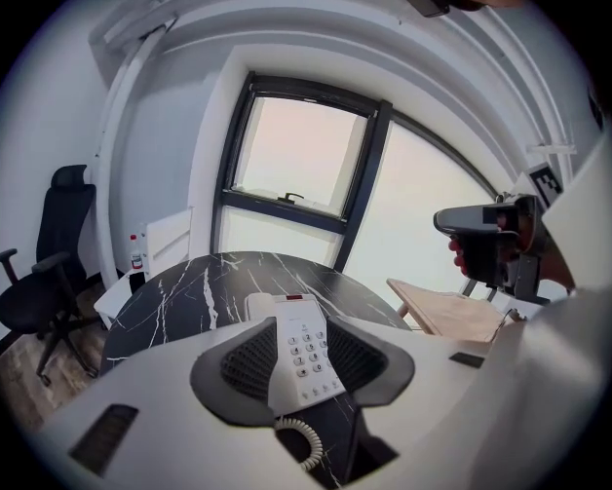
What's the depth to the surface at (387,191)? A rough figure will do. Use a full sentence. Answer: The distance from the camera to the surface at (387,191) comes out to 36 inches.
Depth to the surface at (393,205), please. A rough figure will do. Use a full sentence. Answer: As far as I can tell, the surface at (393,205) is 37 inches from the camera.
What depth does the camera see the surface at (247,112) at? A rough figure will do. Use a full sentence. Answer: The picture puts the surface at (247,112) at a depth of 29 inches.
which is nearer, the surface at (192,167) or the surface at (267,159)
Use a full sentence. Answer: Comparing how far the surface at (192,167) and the surface at (267,159) are from the camera, the nearer is the surface at (192,167).
is the camera less than 20 inches away from the surface at (325,194)
Yes or no? Answer: No
What's the depth of the surface at (223,225) in this frame? A rough figure will do. Use a full sentence. Answer: The camera depth at the surface at (223,225) is 40 inches.
